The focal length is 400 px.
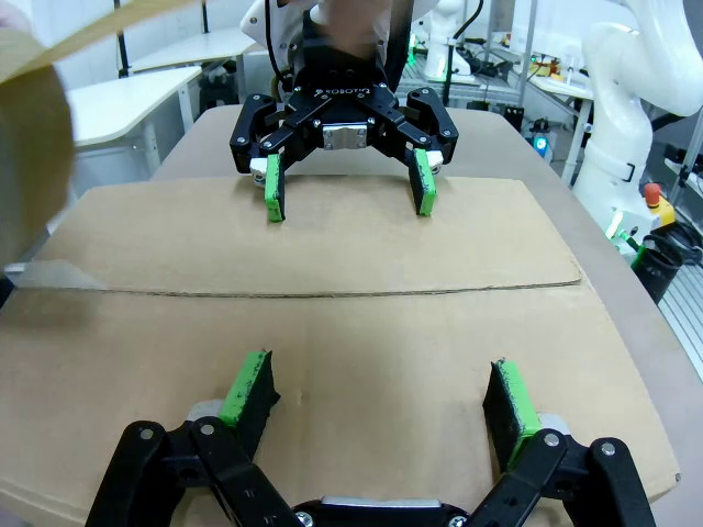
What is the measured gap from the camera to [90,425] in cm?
12.0

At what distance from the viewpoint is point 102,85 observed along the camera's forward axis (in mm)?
1076

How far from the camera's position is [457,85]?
138.8cm

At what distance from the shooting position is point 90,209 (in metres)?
0.232

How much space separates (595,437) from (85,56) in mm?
2120

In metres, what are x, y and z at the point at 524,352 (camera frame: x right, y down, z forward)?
(0.072, 0.035, 0.152)

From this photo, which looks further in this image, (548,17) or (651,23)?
(548,17)

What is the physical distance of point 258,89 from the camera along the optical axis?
273.6 centimetres

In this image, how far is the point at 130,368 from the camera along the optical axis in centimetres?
14.2

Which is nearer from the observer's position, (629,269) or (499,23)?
(629,269)

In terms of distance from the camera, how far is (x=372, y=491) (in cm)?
11.2

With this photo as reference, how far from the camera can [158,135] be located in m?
1.180

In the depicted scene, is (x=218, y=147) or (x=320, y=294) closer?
(x=320, y=294)

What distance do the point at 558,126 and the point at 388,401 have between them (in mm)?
2380

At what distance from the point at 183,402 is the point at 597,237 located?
1.513ft

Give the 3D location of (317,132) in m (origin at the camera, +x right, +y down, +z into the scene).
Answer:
(-0.023, -0.094, 0.262)

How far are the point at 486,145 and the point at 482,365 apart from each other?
52.5cm

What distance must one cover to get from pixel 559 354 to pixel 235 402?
0.422 feet

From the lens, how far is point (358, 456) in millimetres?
121

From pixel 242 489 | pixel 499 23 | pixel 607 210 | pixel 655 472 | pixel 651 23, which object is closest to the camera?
pixel 242 489

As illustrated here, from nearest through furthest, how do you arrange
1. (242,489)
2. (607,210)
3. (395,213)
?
(242,489), (395,213), (607,210)

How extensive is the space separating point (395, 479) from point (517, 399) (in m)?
0.046

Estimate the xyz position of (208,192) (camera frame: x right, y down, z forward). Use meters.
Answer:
(-0.095, -0.051, 0.251)
